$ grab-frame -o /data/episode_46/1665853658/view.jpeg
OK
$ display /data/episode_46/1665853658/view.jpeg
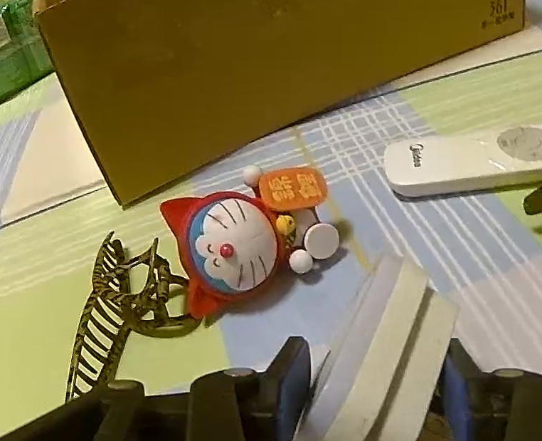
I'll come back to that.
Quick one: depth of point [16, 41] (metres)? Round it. 0.49 metres
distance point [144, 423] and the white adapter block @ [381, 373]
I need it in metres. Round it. 0.05 metres
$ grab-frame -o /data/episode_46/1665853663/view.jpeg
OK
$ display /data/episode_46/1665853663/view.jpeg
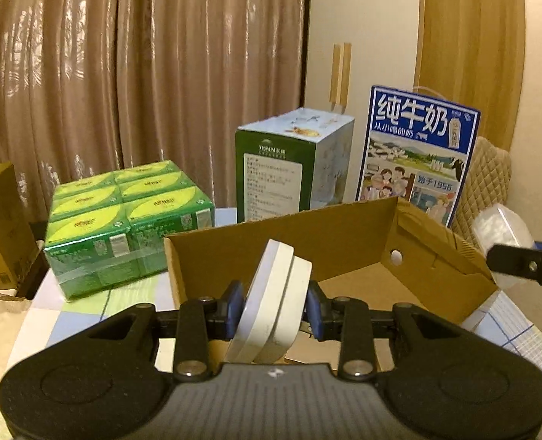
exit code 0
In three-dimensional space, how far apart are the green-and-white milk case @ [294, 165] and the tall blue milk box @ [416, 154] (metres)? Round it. 0.29 metres
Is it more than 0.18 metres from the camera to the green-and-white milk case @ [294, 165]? yes
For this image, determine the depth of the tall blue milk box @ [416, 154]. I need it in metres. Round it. 0.51 metres
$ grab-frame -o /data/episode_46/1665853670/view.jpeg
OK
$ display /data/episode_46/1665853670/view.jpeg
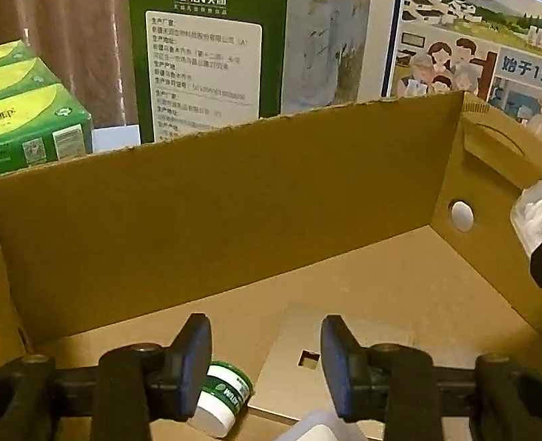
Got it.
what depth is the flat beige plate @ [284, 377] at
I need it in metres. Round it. 0.29 metres
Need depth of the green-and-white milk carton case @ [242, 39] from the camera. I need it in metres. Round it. 0.32 metres
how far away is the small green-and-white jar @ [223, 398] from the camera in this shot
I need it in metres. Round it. 0.25 metres
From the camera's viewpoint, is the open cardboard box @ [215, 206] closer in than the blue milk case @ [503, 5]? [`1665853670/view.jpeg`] yes
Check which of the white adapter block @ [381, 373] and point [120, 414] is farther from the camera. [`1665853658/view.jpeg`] the white adapter block @ [381, 373]
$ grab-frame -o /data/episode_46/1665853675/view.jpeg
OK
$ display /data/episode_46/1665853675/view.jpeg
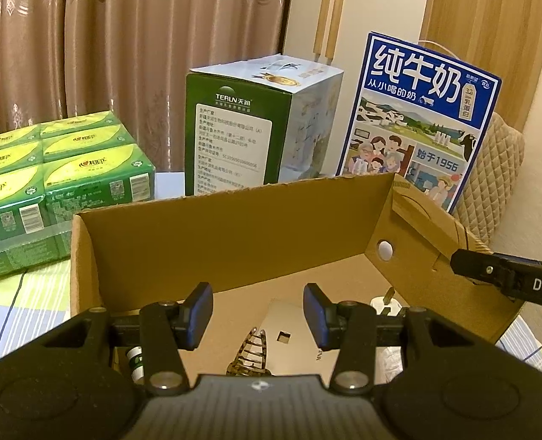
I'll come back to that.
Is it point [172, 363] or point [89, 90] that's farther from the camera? point [89, 90]
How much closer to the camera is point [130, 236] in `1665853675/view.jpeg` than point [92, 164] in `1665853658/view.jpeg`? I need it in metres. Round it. 0.13 metres
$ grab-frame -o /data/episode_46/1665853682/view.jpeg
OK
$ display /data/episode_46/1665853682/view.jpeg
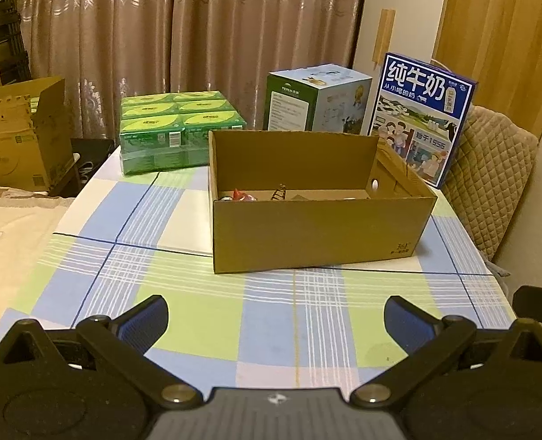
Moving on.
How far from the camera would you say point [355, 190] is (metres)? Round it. 0.70 metres
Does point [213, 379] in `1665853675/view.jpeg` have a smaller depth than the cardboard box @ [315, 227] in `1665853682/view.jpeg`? yes
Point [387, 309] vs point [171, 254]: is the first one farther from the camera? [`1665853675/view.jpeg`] yes
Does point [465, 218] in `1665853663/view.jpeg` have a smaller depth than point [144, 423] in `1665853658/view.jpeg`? no
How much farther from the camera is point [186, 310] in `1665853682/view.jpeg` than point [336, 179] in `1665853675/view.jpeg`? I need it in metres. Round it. 0.11 metres
